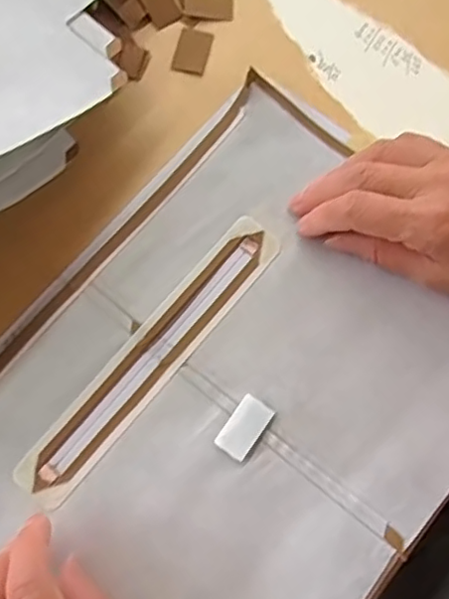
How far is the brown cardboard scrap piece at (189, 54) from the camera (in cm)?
40.2
